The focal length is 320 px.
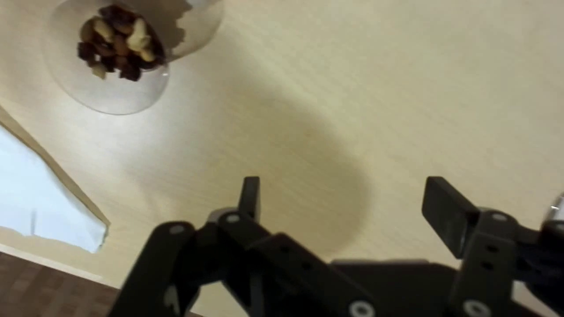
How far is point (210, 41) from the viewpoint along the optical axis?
0.305 m

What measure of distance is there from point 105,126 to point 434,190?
1.068ft

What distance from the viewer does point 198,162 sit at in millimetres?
372

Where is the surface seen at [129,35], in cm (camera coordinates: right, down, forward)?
(-11.8, -9.5, 24.7)

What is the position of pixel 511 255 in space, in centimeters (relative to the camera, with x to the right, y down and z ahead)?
(6.3, 2.7, 9.0)

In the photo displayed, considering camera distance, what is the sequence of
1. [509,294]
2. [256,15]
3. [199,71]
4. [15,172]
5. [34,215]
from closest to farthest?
1. [509,294]
2. [256,15]
3. [199,71]
4. [15,172]
5. [34,215]

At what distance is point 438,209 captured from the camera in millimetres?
149

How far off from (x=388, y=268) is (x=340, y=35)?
0.862 feet

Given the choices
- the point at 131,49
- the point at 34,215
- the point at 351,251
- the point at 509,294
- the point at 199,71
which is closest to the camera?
the point at 509,294

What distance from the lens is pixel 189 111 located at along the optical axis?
1.114ft

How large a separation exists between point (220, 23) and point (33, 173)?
261 millimetres

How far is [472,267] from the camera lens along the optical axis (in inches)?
3.31

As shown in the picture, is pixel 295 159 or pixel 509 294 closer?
pixel 509 294

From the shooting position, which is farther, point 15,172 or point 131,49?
point 15,172

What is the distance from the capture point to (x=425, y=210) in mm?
163

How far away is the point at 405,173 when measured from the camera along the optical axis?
39.6 centimetres

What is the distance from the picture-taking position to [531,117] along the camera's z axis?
14.38 inches

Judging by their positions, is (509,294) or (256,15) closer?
(509,294)

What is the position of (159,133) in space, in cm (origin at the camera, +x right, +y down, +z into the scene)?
(-13.5, -2.8, 35.0)

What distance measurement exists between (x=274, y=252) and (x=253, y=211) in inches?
1.50

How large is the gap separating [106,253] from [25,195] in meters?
0.121

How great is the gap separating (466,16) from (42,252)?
0.557 meters

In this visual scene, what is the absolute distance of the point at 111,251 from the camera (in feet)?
1.412
